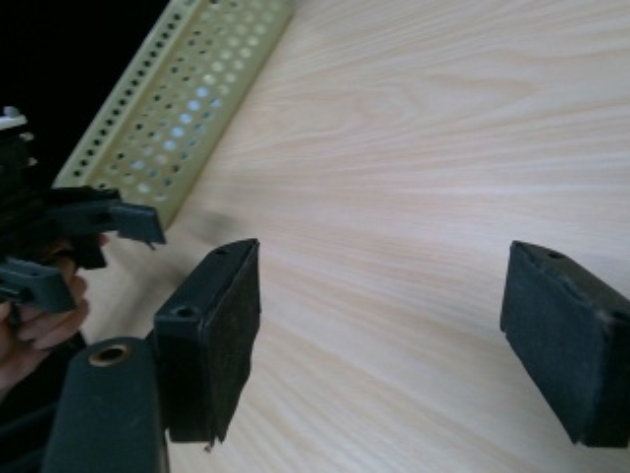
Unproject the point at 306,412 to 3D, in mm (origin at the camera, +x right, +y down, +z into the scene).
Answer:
(-3, 73, 179)

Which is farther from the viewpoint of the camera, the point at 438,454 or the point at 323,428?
the point at 323,428

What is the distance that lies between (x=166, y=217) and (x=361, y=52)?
0.237 meters

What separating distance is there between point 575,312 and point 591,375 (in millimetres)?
10

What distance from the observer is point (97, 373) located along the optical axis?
0.062 m

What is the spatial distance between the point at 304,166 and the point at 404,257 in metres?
0.123

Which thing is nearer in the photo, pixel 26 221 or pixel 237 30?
pixel 26 221

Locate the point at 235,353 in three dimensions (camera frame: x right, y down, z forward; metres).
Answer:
(-0.015, 0.022, 0.083)

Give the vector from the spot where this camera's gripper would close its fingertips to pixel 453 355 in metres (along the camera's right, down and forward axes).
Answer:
(0.031, 0.034, 0.030)

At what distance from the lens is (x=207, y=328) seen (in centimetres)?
6.9

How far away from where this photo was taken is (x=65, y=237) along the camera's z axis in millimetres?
301

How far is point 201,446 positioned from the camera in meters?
0.223

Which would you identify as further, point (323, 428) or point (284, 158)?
point (284, 158)

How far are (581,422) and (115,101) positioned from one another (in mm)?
595

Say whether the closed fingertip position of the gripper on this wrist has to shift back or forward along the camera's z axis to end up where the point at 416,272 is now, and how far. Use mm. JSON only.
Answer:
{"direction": "forward", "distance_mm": 58}

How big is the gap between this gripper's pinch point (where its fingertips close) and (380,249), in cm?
8.1

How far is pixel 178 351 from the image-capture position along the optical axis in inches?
2.71

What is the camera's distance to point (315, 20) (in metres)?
0.396

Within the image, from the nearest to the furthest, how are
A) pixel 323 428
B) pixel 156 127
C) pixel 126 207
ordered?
pixel 323 428 < pixel 126 207 < pixel 156 127

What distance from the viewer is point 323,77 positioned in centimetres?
32.1

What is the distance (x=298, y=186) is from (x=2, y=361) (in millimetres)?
236

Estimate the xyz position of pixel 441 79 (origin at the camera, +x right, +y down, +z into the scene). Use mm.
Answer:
(65, -80, 215)

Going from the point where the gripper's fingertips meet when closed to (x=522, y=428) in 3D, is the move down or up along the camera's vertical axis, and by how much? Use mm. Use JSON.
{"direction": "down", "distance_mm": 47}

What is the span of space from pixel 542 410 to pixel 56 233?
301 mm

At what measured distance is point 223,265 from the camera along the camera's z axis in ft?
0.289

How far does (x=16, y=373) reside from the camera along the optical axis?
1.021ft

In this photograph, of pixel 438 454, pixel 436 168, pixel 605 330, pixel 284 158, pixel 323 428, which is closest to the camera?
pixel 605 330
